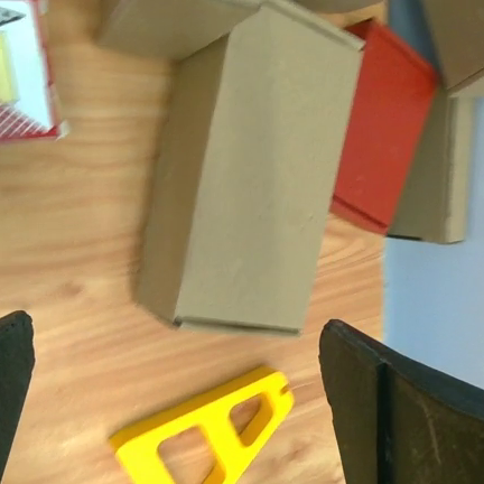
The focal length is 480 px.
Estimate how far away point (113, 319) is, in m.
0.29
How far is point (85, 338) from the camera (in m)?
0.28
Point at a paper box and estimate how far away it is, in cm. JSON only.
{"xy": [399, 83], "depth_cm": 34.9}
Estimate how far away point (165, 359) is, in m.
0.31
